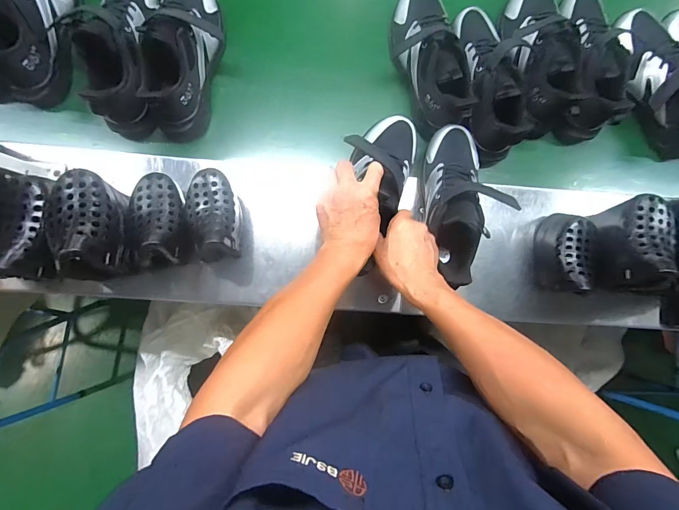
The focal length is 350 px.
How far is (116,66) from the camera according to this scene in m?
0.512

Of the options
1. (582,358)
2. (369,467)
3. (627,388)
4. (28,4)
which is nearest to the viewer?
(369,467)

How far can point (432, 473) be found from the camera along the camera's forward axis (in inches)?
9.65

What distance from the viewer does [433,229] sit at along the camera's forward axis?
52.1cm

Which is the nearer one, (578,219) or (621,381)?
(578,219)

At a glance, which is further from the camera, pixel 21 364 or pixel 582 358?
pixel 21 364

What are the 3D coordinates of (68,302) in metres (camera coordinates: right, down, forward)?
(-0.958, 0.162, 1.269)

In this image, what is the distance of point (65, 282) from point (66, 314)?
0.872 meters

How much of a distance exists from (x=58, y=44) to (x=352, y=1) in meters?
0.505

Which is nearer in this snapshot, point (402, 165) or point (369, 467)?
point (369, 467)

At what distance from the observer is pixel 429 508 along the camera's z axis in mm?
221

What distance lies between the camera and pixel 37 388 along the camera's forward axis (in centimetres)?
133.1

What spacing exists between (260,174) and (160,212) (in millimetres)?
191

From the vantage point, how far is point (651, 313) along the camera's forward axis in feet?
2.105

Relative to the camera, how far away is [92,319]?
4.192 ft

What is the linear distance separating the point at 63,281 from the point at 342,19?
654 millimetres

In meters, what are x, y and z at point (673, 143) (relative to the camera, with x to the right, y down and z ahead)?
(0.638, -0.214, 0.656)

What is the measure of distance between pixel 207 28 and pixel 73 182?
1.113ft

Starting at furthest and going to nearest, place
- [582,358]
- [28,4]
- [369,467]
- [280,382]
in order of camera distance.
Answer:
[582,358] > [28,4] > [280,382] > [369,467]

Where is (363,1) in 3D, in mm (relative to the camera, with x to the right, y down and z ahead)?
(46, -472, 637)

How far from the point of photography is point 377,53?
0.636m

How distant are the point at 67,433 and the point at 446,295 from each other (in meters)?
1.494

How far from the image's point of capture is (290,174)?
25.02 inches
